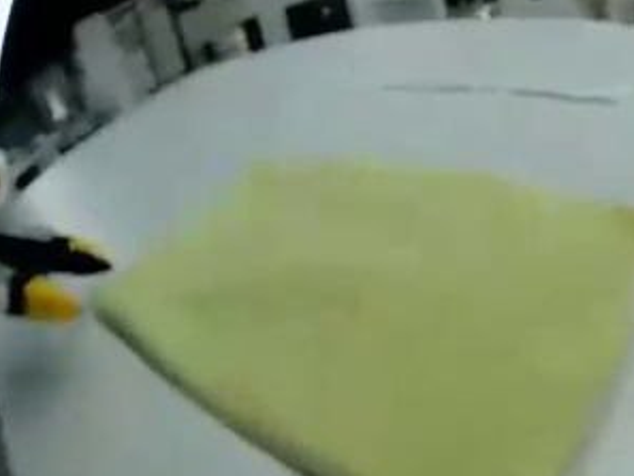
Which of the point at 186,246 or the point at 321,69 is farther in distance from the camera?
the point at 321,69

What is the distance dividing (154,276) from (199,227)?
0.197 ft

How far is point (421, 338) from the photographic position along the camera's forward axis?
0.626ft

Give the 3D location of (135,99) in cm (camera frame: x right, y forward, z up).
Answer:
(-260.5, 565.1, 193.7)

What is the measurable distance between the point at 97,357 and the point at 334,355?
0.195 metres

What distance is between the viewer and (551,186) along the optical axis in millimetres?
259

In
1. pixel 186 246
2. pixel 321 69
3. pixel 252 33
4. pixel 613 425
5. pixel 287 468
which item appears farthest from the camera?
pixel 252 33

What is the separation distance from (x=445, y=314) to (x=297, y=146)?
0.318 meters

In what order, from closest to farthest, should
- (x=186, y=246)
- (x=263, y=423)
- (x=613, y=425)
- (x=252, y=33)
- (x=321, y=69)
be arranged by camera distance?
1. (x=613, y=425)
2. (x=263, y=423)
3. (x=186, y=246)
4. (x=321, y=69)
5. (x=252, y=33)

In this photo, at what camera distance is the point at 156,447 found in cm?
20.1

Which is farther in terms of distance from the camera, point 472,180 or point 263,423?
point 472,180

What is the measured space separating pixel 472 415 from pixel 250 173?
0.345 metres

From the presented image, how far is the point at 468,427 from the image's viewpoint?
14.5cm

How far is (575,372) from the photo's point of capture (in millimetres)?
144

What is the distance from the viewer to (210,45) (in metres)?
5.872

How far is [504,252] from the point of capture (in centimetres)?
21.5

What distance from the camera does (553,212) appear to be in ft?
0.750

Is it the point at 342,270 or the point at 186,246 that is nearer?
the point at 342,270

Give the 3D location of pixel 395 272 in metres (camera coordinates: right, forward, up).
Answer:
(0.042, 0.236, -0.018)

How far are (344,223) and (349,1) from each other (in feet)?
9.690

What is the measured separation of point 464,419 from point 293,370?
86 millimetres

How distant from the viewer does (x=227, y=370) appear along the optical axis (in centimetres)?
22.4

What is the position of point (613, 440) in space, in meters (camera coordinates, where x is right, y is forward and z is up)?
(0.098, 0.116, -0.068)
